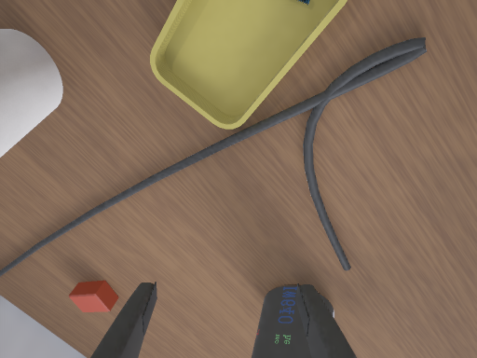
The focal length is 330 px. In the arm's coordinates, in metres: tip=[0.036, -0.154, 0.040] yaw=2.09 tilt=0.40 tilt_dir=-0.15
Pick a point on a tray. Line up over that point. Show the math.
Tray: pixel (234, 51)
Spot straight below the gripper: (267, 169)
Gap right in the picture ≈ -0.026 m
Gap up in the picture ≈ 0.080 m
Picture right, in the arm's axes = (cos(yaw), sin(yaw)) = (cos(2.09), sin(2.09)) = (-0.496, 0.868)
Picture up, in the arm's axes = (-sin(yaw), cos(yaw)) = (-0.868, -0.496)
Move = gap right · picture right + gap up · picture up = -0.026 · (-0.496, 0.868) + 0.080 · (-0.868, -0.496) = (-0.057, -0.062) m
New position = tip + move = (0.036, -0.154) + (-0.057, -0.062) = (-0.021, -0.216) m
Length of the move = √((-0.057)² + (-0.062)²) = 0.084 m
Lined up before moving (within 0.02 m)? 0.084 ≥ 0.02, so no
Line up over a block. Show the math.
Block: pixel (94, 296)
Spot straight below the gripper: (267, 169)
Gap right in the picture ≈ -0.173 m
Gap up in the picture ≈ -0.187 m
Picture right, in the arm's axes = (cos(yaw), sin(yaw)) = (cos(2.09), sin(2.09)) = (-0.496, 0.868)
Picture up, in the arm's axes = (-sin(yaw), cos(yaw)) = (-0.868, -0.496)
Move = gap right · picture right + gap up · picture up = -0.173 · (-0.496, 0.868) + (-0.187) · (-0.868, -0.496) = (0.248, -0.057) m
New position = tip + move = (0.036, -0.154) + (0.248, -0.057) = (0.284, -0.211) m
Length of the move = √(0.248² + (-0.057)²) = 0.254 m
Lined up before moving (within 0.02 m)? 0.254 ≥ 0.02, so no
